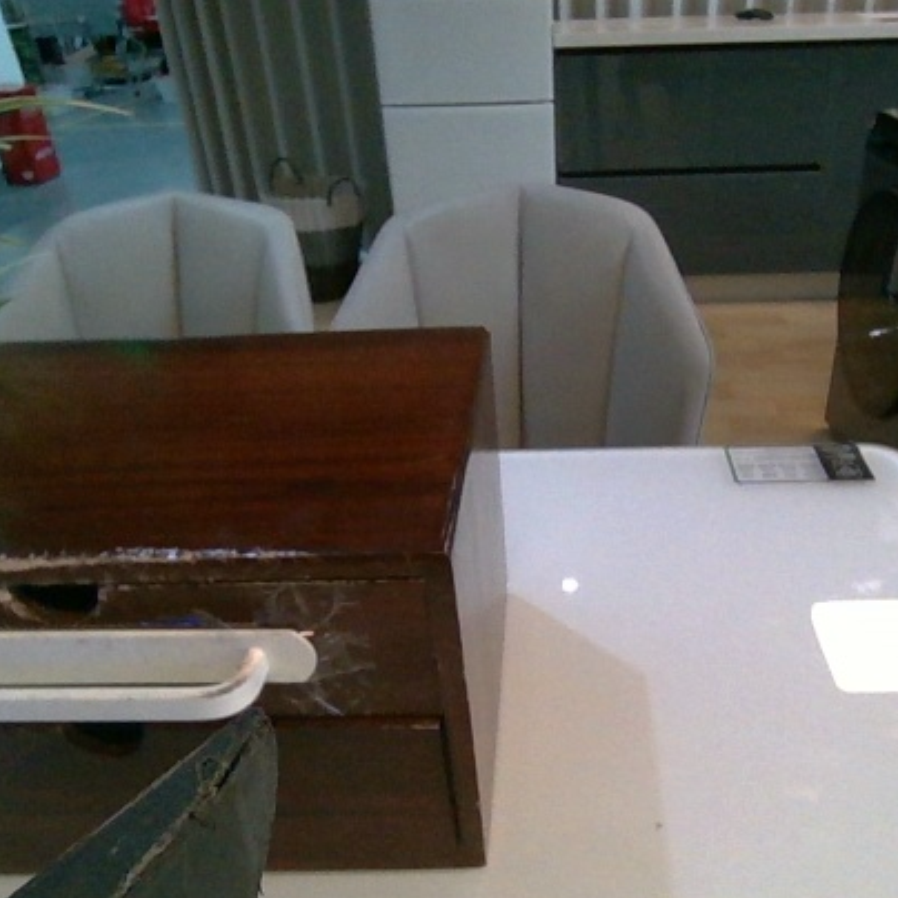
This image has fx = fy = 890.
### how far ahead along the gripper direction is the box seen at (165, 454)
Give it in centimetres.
33.8 cm

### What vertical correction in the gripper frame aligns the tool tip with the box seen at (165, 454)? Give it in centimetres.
down: 11.8 cm

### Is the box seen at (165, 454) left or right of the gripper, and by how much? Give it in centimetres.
left: 21.3 cm

